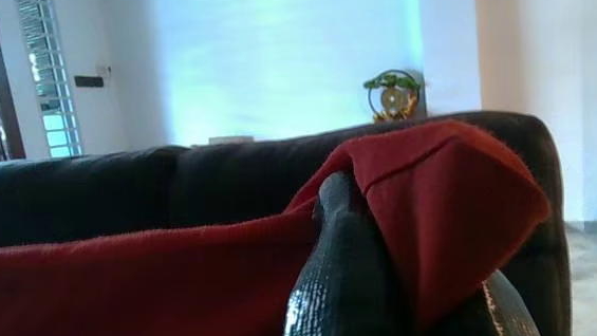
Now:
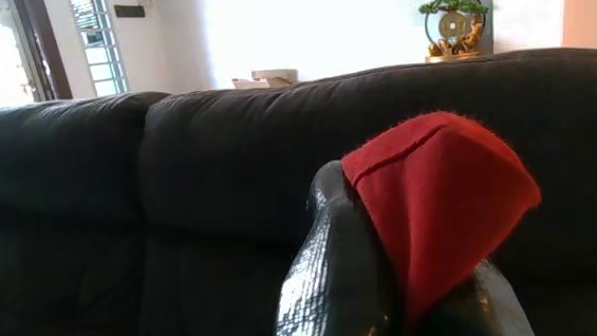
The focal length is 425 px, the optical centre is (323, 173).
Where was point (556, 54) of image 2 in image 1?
[481, 114]
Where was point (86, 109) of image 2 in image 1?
[118, 159]
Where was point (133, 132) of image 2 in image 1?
[163, 177]
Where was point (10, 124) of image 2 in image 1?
[34, 175]
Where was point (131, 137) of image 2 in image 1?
[161, 181]
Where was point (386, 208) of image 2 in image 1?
on the gripper
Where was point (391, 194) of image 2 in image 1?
on the gripper
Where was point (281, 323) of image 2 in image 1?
on the gripper
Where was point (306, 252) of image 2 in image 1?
on the gripper
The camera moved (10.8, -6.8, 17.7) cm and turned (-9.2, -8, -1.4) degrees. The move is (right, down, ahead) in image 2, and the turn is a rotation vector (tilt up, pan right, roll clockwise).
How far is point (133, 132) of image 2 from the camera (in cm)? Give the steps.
In image 1: (163, 177)
Lens distortion: small
With the camera's turn undone = (163, 177) rotated by (9.2, 8, 1.4) degrees = (227, 106)
Parallax in x = 227 − 133 = 94 px
Pixels from centre = 227 − 323 = -96 px
Depth = (focal length × move right − pixels from centre × move ahead) / parallax = (425 × 10.8 − (-96) × 17.7) / 94 = (4590 − (-1699.2)) / 94 = 6289.2 / 94 = 66.9 cm
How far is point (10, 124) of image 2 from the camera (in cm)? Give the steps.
In image 1: (34, 175)
Lens distortion: small
With the camera's turn undone = (34, 175) rotated by (9.2, 8, 1.4) degrees = (112, 103)
Parallax in x = 112 − 10 = 102 px
Pixels from centre = 112 − 323 = -211 px
Depth = (focal length × move right − pixels from centre × move ahead) / parallax = (425 × 10.8 − (-211) × 17.7) / 102 = (4590 − (-3734.7)) / 102 = 8324.7 / 102 = 81.6 cm
